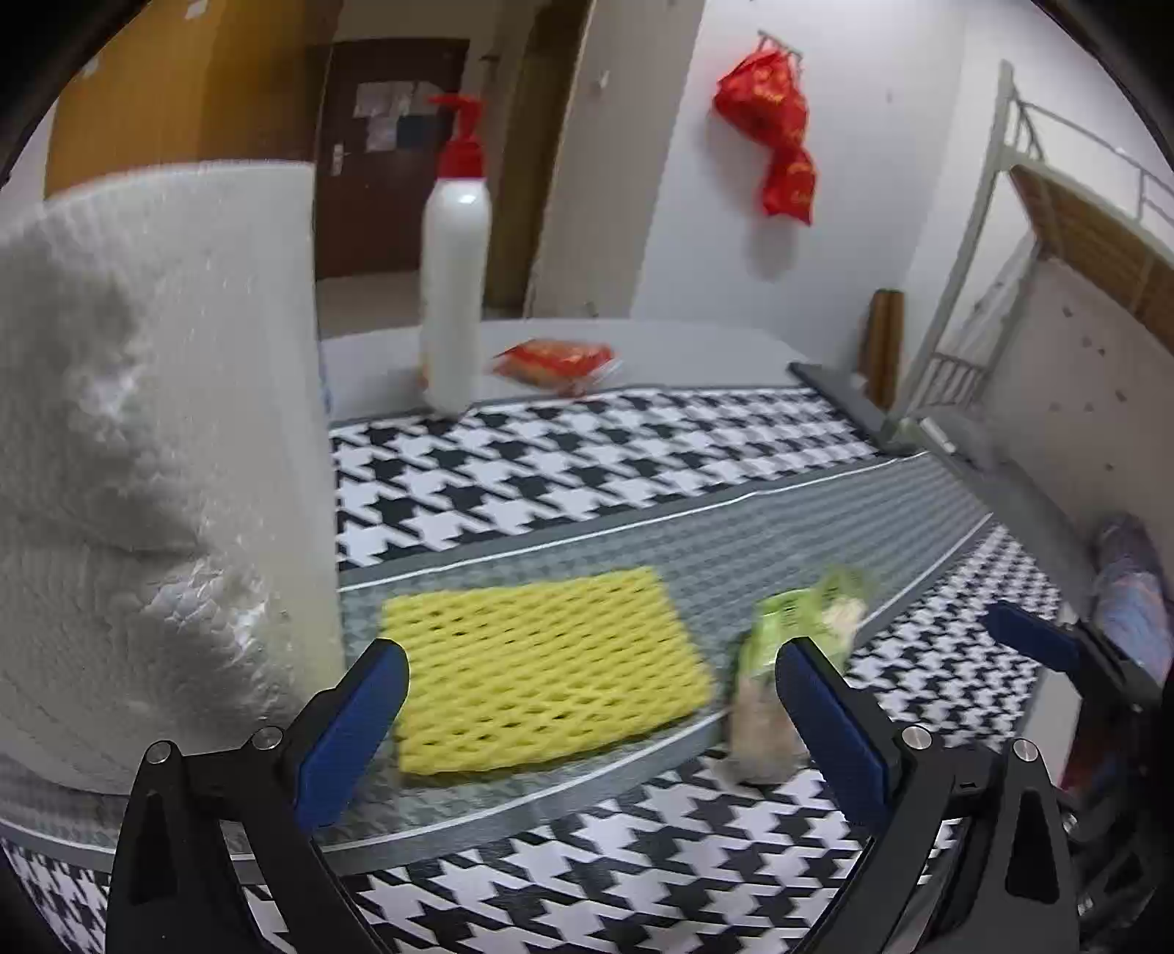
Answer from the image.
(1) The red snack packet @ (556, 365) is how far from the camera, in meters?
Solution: 0.310
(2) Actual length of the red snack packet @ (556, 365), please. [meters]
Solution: 0.090
